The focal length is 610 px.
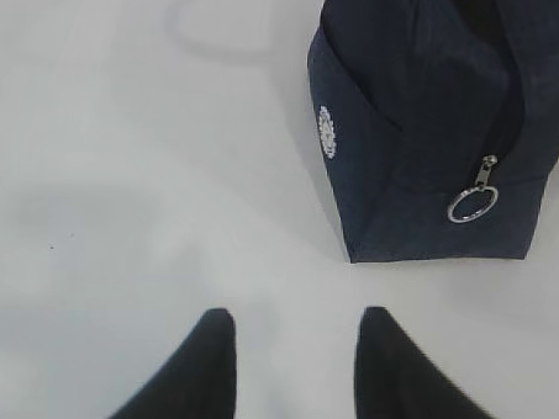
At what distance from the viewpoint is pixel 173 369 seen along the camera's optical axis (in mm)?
93

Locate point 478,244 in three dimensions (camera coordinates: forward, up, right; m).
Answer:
(0.403, -0.023, 0.131)

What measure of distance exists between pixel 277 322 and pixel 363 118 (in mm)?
143

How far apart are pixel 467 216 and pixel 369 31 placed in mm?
129

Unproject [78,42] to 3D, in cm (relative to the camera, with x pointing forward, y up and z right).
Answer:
(53.9, 14.8, -17.8)

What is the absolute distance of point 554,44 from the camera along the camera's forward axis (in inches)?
11.96

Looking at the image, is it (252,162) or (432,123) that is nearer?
(432,123)

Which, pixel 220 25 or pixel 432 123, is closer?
pixel 432 123

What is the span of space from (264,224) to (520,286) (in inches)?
7.09

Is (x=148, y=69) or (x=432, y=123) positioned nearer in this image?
(x=432, y=123)

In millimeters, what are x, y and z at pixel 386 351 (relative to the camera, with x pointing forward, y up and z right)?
(98, -23, 17)

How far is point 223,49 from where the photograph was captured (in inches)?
21.16

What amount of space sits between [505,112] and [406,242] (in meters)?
0.115

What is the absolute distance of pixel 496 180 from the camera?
1.150 ft

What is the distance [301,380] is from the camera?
375 millimetres

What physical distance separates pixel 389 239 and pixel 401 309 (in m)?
0.049

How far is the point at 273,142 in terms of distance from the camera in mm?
480

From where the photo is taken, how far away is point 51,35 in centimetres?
54.3

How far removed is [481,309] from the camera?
40.4cm

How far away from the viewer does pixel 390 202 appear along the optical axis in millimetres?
363

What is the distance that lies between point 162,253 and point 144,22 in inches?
9.66
